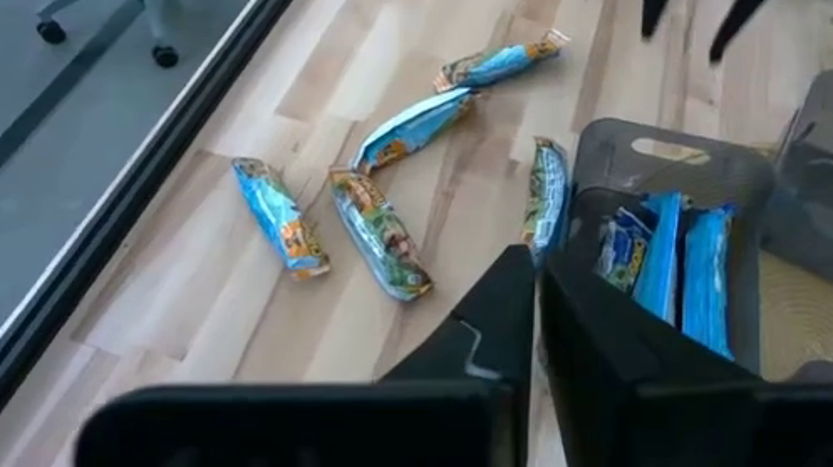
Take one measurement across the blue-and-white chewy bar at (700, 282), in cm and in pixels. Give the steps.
Physical size ≈ 2.9 cm
Edge pixels: (684, 282), (726, 282)
Size in the image = 726 − 684 = 42 px
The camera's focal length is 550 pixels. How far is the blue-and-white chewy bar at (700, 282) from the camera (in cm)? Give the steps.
Distance from the camera = focal length × physical size ÷ size in the image = 550 × 2.9 ÷ 42 = 38.0 cm
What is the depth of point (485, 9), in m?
0.569
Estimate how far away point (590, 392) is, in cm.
7.0
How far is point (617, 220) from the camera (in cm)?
41.9
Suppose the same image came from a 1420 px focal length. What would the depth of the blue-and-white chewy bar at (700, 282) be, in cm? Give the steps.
Distance from the camera = focal length × physical size ÷ size in the image = 1420 × 2.9 ÷ 42 = 98.0 cm
